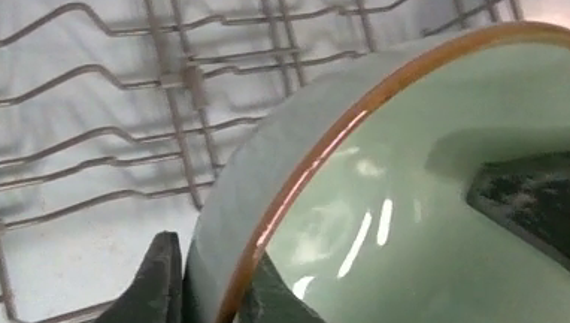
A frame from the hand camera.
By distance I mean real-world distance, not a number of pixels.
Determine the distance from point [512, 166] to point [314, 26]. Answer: 25.2 cm
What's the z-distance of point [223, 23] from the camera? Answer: 36.4 cm
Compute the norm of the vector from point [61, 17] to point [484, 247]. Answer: 23.8 cm
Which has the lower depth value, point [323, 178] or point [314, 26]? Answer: Point [323, 178]
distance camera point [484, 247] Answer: 17.9 cm
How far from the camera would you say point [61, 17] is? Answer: 31.8 cm
